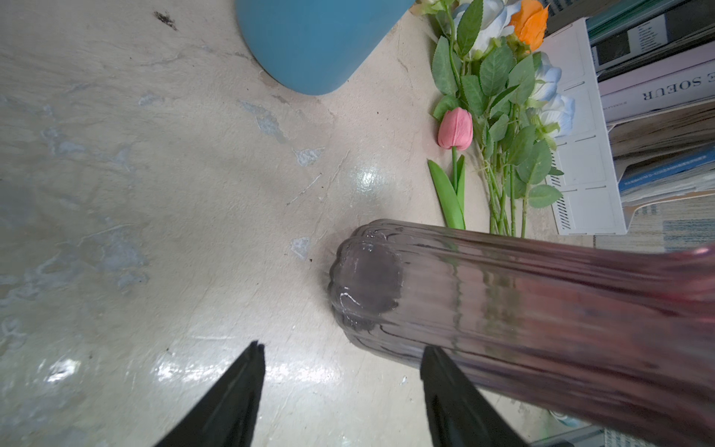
Q: Sweeping the pink tulip at pixel (455, 127) farther from the blue vase at pixel (311, 41): fingers go on which side of the pink tulip at pixel (455, 127), left or right, in the camera view?
A: left
Q: If you removed whichever of the pink tulip at pixel (455, 127) or the blue vase at pixel (311, 41) is further right in the image, which would remain?
A: the blue vase
